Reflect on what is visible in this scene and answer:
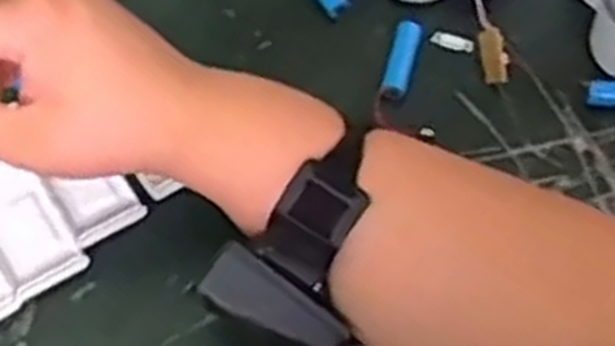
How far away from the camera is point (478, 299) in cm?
46.3

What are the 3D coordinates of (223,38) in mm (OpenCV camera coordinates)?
(-51, -82, 613)

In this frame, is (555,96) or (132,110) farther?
(555,96)

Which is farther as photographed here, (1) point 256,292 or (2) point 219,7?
(2) point 219,7

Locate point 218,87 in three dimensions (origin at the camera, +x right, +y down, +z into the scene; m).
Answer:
(-0.042, -0.040, 0.476)

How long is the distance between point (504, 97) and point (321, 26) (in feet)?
0.390

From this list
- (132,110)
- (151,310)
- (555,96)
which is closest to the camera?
(132,110)

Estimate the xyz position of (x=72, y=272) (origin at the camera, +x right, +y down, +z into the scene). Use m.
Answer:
(-0.121, 0.051, 0.521)

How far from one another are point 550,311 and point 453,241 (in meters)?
0.053

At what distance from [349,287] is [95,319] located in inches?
5.25

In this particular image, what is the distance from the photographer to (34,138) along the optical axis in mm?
442

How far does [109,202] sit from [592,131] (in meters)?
0.267

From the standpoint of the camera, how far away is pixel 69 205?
54.6 centimetres

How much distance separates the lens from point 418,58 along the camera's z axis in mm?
588

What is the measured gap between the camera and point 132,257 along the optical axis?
20.70 inches

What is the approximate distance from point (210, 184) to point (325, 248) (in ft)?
0.198

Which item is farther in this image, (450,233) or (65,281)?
(65,281)

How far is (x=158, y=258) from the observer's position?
1.727ft

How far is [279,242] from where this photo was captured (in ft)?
1.540

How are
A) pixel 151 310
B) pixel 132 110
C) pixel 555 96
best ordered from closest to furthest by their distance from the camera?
pixel 132 110 → pixel 151 310 → pixel 555 96

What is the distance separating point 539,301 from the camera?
45.6 centimetres

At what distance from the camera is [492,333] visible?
459mm

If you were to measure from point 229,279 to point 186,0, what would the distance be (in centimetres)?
22.5
